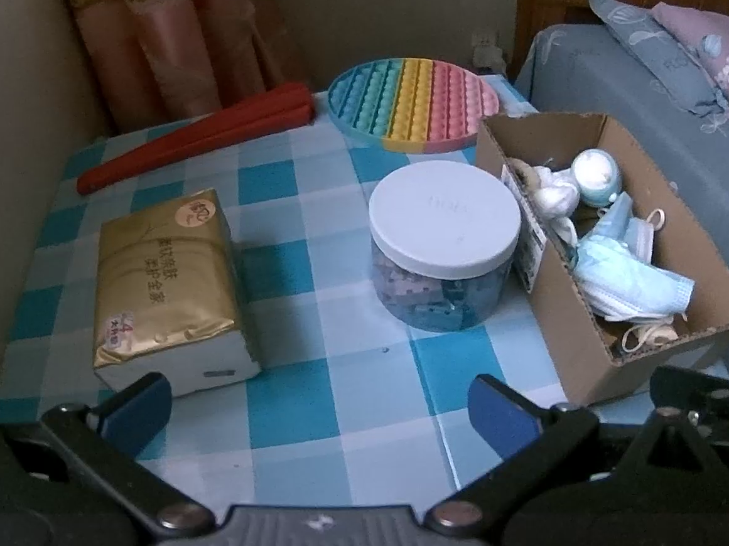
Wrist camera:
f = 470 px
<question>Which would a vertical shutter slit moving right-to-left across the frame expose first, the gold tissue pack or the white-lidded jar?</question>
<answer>the white-lidded jar</answer>
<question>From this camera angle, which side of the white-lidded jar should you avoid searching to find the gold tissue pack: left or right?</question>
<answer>right</answer>
